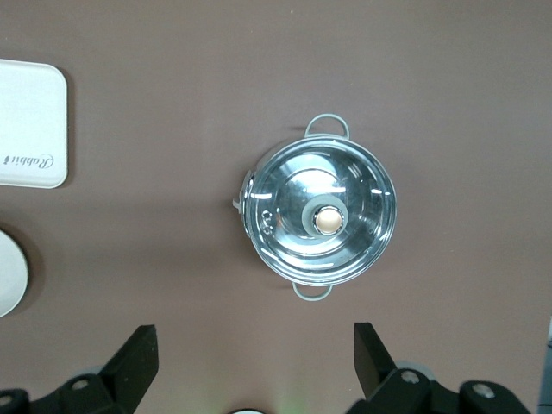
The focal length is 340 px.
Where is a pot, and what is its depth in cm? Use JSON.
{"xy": [315, 204], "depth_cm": 49.0}
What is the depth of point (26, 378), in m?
0.675
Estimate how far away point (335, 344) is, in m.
0.706
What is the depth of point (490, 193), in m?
0.673
